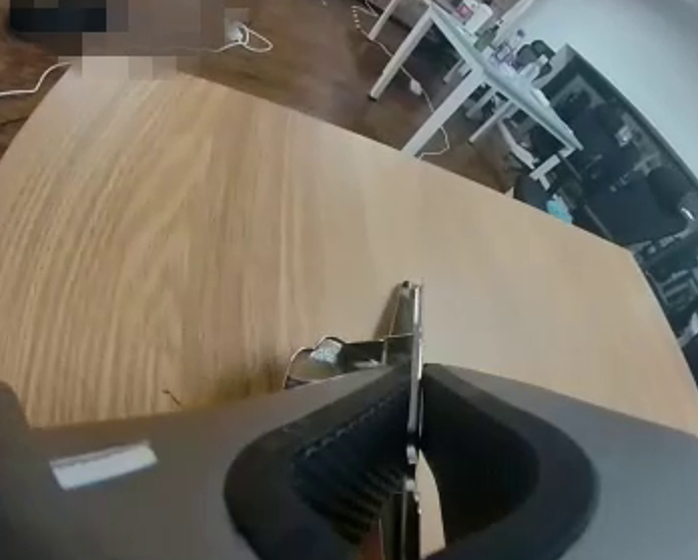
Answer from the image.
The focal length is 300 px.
Q: Judging by depth only, is the spot at x=484, y=141 nearer to the viewer than the spot at x=227, y=13? True or false?
A: false
Q: Camera-to-spot at x=504, y=175 range? Tell me briefly.
A: Roughly 2.03 m from the viewpoint.
Q: which of the spot at x=556, y=125 and the spot at x=588, y=73 does the camera see from farther away
Tell me briefly.
A: Probably the spot at x=588, y=73.
Q: The spot at x=384, y=81 — depth? Tell me briefly.
A: The spot at x=384, y=81 sits about 1.52 m away.
Q: From the spot at x=484, y=141, how far is the spot at x=384, y=81? Tell me briefly.
A: roughly 1.17 m
Q: Can you measure the spot at x=556, y=125 to the spot at x=504, y=175? Tell me briefly.
A: I'd say 0.87 m.
Q: The spot at x=678, y=294 — depth? Tell me briefly.
A: I'd estimate 1.31 m.
